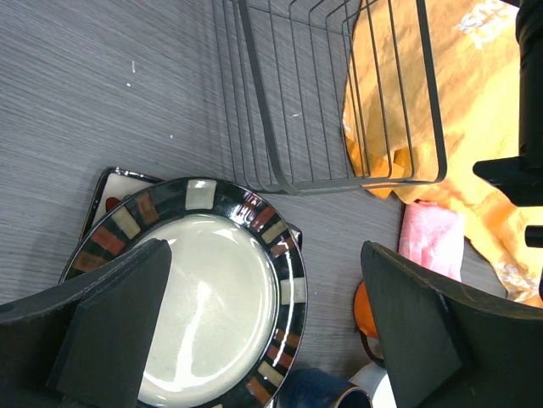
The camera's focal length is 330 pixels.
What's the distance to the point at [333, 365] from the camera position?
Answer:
408 mm
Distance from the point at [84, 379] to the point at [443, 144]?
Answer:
410 mm
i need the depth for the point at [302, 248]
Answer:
392 mm
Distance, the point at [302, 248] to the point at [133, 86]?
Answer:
243 mm
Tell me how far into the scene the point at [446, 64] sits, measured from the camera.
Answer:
437 mm
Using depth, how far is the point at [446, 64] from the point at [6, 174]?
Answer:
495 mm
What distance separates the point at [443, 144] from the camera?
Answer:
388 mm
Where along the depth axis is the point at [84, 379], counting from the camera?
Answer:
80 mm
